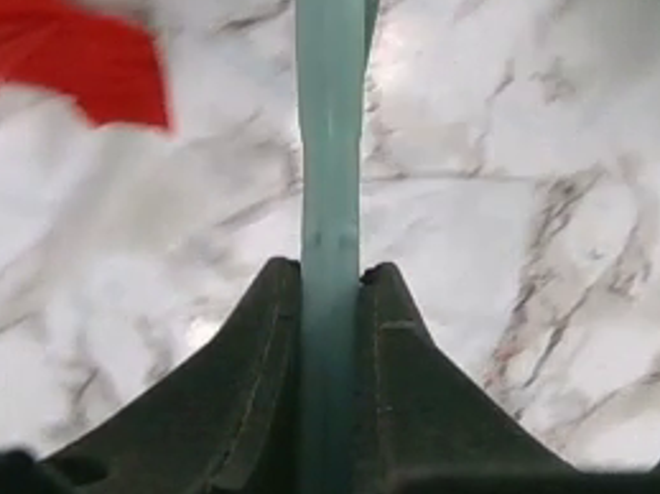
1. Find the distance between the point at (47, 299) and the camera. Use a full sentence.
The point at (47, 299) sits 13.4 inches from the camera.
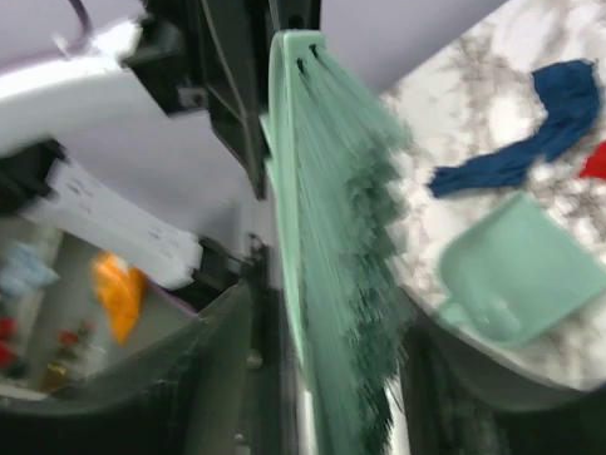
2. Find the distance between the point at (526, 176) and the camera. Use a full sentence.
The point at (526, 176) sits 20.1 inches from the camera.
